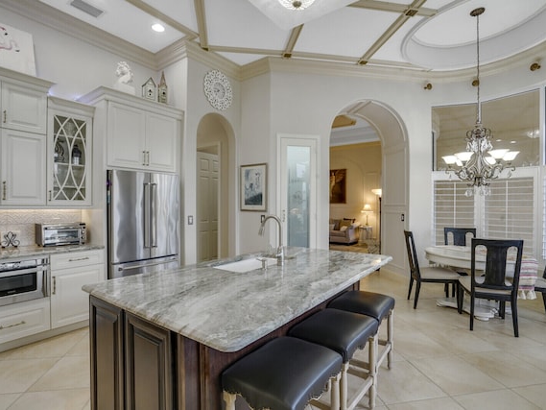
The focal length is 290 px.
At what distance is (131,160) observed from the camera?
3437 millimetres

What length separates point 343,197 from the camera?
1006 centimetres

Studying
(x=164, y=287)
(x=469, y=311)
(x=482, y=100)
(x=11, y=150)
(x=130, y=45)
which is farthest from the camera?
(x=482, y=100)

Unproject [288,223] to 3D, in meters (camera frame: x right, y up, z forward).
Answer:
(0.24, -0.28, 4.53)

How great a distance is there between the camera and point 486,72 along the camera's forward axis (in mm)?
4604

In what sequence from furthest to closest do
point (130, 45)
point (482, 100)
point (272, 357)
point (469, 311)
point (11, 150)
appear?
1. point (482, 100)
2. point (130, 45)
3. point (469, 311)
4. point (11, 150)
5. point (272, 357)

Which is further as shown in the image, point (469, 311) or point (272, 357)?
point (469, 311)

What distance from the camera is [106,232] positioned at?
3.23m

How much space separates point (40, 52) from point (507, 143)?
638cm

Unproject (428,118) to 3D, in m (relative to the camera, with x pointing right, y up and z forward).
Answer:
(2.63, 1.46, 4.95)

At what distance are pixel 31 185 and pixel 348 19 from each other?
3822mm

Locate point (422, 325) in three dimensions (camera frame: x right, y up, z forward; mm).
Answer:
(1630, -1317, 3184)

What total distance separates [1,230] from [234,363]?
311 cm

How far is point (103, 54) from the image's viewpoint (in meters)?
3.73

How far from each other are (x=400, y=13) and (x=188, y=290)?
3.58 m

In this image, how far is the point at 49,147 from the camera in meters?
3.05

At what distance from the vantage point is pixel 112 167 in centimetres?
325

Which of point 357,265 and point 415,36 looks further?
point 415,36

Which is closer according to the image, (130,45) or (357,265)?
(357,265)

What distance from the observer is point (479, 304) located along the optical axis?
146 inches

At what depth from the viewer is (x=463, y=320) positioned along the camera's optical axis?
3.36 m

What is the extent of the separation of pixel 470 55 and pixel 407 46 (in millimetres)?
1005

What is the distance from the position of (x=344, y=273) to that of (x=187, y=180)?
9.02 feet
